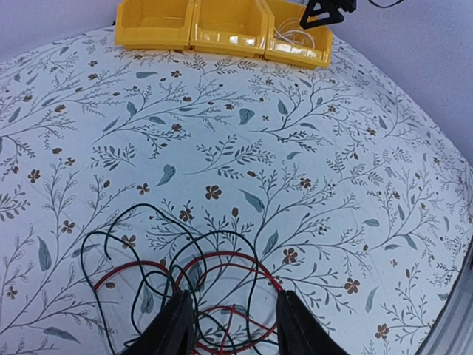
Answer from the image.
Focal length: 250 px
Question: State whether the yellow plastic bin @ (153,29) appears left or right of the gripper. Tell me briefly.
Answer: Looks like left.

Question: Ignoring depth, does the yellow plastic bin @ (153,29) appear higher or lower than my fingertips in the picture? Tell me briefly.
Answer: In the picture, the yellow plastic bin @ (153,29) appears higher than the fingertips.

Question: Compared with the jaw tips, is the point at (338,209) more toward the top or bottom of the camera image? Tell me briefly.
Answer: The point at (338,209) is nearer the top of the camera image than the jaw tips.

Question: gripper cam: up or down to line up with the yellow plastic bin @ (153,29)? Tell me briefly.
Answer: Head up to aim at the yellow plastic bin @ (153,29).

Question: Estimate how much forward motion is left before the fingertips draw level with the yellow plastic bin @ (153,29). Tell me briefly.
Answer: Around 0.328 meters to go.

